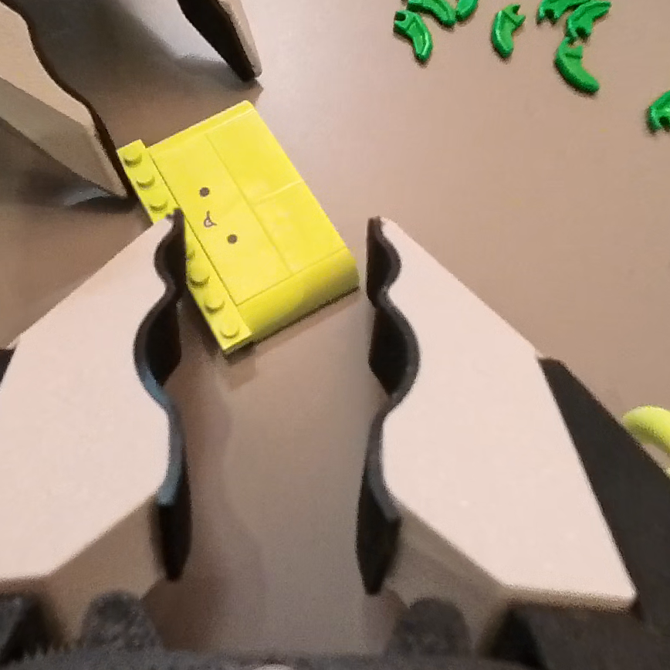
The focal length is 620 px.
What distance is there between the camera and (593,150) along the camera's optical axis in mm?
181

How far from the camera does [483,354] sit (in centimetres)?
9.5

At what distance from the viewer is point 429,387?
0.293 ft

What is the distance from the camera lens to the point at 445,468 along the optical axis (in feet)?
0.256

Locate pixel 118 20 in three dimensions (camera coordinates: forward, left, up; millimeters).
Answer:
(184, 70, 101)

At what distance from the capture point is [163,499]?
0.071 meters

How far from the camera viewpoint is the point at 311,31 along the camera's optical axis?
18.7 centimetres

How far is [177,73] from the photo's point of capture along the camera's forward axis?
0.180 metres

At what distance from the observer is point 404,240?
0.119 m

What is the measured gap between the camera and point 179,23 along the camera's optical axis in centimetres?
18.5

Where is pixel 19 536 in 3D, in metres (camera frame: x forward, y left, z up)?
(0.066, 0.034, -0.021)
